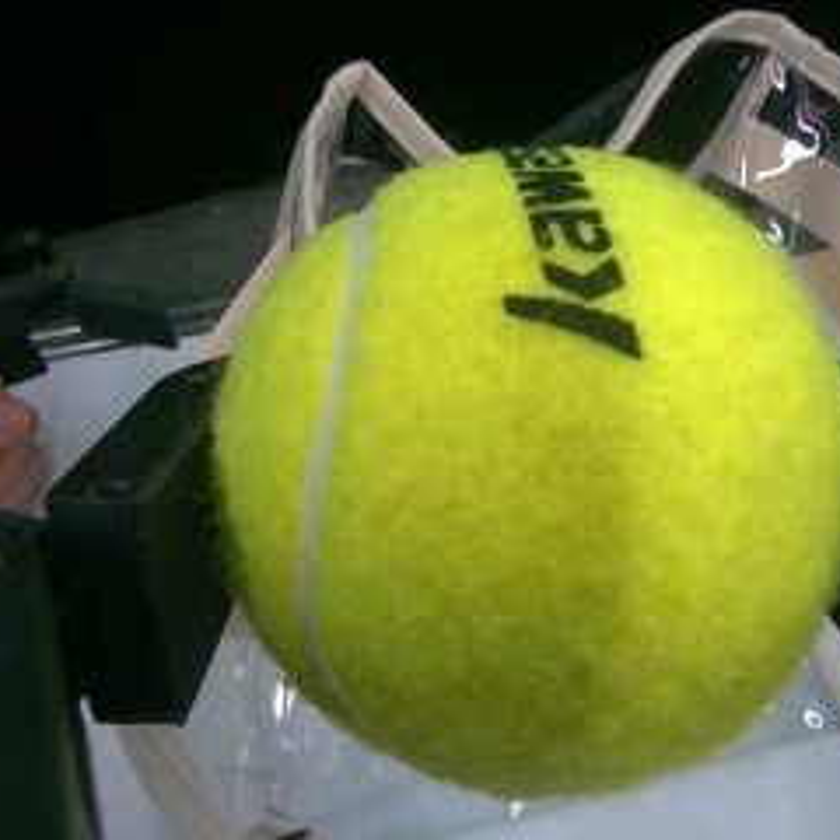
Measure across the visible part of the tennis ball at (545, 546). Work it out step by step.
Physical size: about 6.5 cm
Opposite edges: (506, 152), (571, 797)
Size in the image = sqrt((571 - 506)^2 + (797 - 152)^2) = 648 px
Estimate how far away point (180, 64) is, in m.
0.999
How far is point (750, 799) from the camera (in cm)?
29.5
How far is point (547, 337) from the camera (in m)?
0.064
